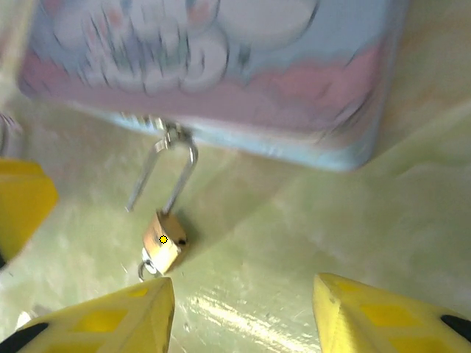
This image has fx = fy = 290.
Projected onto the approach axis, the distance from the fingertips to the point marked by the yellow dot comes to 64 millimetres.
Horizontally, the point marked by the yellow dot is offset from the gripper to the left.
